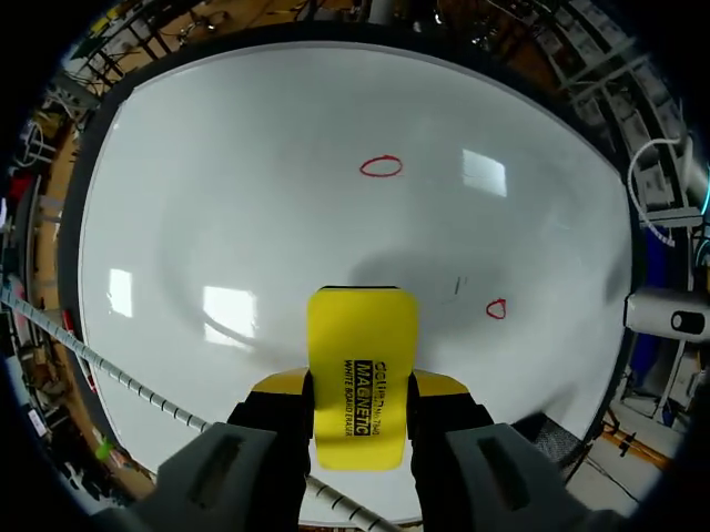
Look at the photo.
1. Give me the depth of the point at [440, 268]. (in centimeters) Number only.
16.8
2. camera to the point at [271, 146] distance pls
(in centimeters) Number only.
15.4
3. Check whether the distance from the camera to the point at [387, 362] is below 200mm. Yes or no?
yes
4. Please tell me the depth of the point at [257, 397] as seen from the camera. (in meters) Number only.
0.073
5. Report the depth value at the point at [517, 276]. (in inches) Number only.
6.9
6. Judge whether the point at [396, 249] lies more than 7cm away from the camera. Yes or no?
yes
